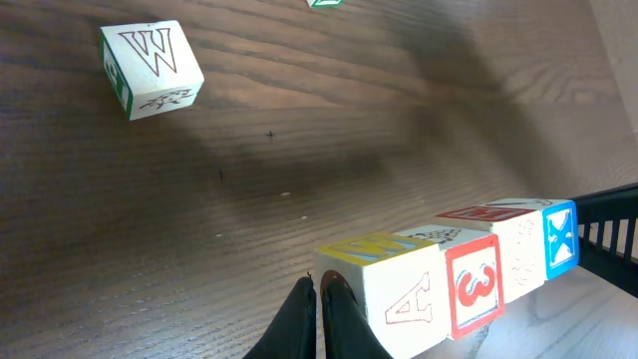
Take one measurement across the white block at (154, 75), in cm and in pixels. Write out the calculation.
Actual size ≈ 3.7 cm
Edges: (142, 24), (163, 110)
Apparent size = √((163 - 142)² + (110 - 24)²) = 89 px
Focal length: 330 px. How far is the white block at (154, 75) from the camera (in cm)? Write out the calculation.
Distance = focal length × actual size / apparent size = 330 × 3.7 / 89 = 13.7 cm
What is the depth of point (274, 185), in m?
0.184
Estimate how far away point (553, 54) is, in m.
0.480
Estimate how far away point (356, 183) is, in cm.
21.8
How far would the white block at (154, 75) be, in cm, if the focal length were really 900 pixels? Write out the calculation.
Distance = focal length × actual size / apparent size = 900 × 3.7 / 89 = 37.4 cm
